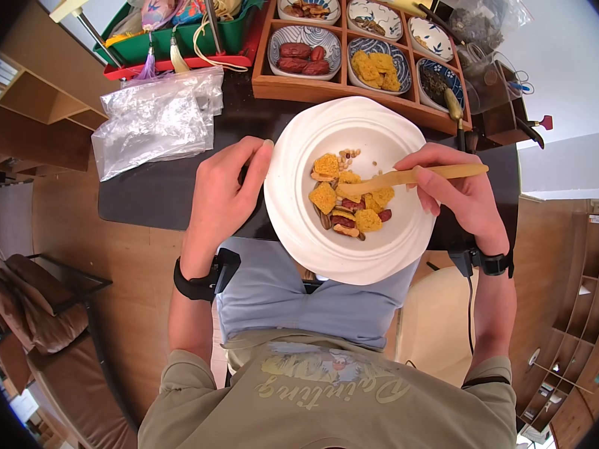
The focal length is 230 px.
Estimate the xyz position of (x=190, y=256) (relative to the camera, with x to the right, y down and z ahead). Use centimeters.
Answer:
(-12.6, 3.8, 24.4)

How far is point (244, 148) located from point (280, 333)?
1.149 feet

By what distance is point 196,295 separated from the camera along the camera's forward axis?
264mm

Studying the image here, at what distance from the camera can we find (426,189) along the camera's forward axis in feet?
0.648

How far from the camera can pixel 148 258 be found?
95.5 centimetres

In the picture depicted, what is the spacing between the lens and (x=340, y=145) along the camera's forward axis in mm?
273

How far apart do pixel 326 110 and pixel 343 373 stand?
343 millimetres

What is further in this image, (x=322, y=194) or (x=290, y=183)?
(x=322, y=194)

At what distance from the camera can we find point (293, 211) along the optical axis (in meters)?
0.244

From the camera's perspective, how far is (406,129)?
24.9 centimetres

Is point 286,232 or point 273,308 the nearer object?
point 286,232

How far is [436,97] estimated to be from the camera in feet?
0.850

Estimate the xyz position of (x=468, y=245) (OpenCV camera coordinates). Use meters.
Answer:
(0.223, 0.030, 0.246)

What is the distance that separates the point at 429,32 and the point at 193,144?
45.2 cm

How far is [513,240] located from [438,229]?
0.296m

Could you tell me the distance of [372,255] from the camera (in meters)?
0.256

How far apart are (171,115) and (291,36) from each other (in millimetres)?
190

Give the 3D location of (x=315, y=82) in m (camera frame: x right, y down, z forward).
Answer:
(0.017, -0.166, 0.233)

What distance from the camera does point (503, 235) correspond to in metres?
0.197

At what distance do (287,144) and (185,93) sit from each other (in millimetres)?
145

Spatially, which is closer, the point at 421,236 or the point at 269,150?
the point at 269,150
